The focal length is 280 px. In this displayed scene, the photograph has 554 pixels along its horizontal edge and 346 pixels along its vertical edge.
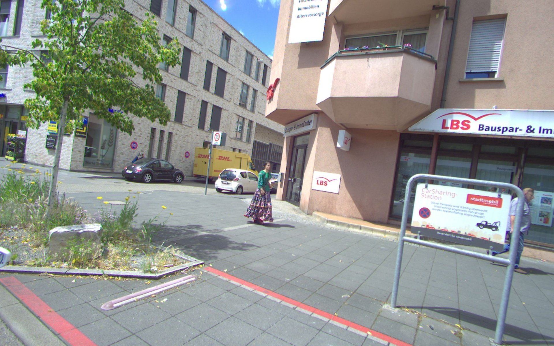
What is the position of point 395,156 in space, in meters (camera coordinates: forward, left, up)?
(8.83, -3.64, 0.73)

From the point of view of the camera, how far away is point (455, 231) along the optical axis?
3240 millimetres

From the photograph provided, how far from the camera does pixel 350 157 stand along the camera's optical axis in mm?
9505

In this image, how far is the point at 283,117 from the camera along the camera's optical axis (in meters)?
12.2

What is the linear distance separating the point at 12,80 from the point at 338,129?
22.0m

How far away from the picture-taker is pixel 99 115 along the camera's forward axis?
5.23 meters

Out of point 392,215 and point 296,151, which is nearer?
point 392,215

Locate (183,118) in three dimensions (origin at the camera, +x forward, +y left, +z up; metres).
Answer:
(23.73, 7.89, 5.01)

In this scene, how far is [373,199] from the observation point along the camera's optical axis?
29.8ft

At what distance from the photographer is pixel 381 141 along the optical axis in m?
9.08

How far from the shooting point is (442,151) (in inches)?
334

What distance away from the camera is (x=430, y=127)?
7903 millimetres

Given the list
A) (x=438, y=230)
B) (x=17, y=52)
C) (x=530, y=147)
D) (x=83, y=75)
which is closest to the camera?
(x=438, y=230)

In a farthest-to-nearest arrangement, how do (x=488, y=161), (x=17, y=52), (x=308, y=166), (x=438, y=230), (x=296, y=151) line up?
(x=296, y=151), (x=308, y=166), (x=488, y=161), (x=17, y=52), (x=438, y=230)

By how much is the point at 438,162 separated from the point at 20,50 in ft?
31.7

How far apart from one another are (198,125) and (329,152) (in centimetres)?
1801

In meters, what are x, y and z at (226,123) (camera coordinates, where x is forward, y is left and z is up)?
(28.36, 5.14, 5.47)

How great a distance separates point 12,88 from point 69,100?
20.1 m

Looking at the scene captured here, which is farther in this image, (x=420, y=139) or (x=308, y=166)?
(x=308, y=166)

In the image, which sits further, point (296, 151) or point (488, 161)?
point (296, 151)

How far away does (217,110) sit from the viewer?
27.1 meters

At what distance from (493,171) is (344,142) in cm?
425

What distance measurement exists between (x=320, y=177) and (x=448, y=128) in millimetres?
4051
